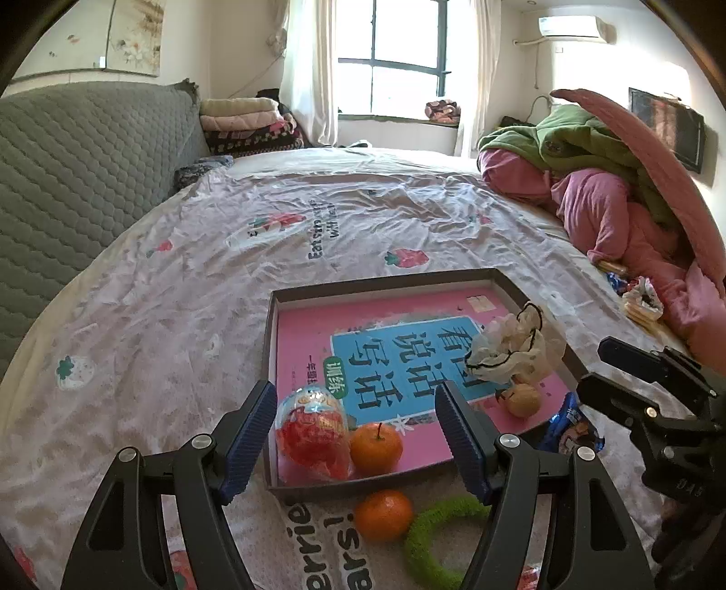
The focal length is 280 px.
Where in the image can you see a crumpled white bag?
[513, 350]

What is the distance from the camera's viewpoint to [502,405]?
0.745 ft

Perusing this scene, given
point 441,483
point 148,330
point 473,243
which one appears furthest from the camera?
point 473,243

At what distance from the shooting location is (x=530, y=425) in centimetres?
20.7

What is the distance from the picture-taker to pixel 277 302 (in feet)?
1.07

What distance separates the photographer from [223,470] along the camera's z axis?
0.07 meters

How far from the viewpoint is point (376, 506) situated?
148 millimetres

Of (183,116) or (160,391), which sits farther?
(183,116)

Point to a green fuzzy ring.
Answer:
[427, 540]

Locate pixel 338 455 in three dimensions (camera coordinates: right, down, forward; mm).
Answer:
(-13, 93, 165)

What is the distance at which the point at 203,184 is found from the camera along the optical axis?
70.6 centimetres

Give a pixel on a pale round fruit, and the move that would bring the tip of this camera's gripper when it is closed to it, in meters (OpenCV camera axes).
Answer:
[522,400], offset (0.140, 0.041, 0.071)

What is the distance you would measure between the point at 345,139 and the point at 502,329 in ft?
8.96

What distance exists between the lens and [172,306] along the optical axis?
0.32m

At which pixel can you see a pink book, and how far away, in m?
(309, 345), 0.294 m

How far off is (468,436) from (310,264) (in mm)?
377

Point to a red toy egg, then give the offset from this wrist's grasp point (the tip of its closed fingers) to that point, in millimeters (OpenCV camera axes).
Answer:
(313, 427), offset (-28, 38, 34)

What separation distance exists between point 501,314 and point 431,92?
11.918 feet

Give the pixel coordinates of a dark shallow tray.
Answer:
(387,282)

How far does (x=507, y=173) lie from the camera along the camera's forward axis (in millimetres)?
774

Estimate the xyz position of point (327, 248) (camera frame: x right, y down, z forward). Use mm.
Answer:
(-53, -106, 459)

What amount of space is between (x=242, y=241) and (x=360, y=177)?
461 mm

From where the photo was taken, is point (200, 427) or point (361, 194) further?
point (361, 194)
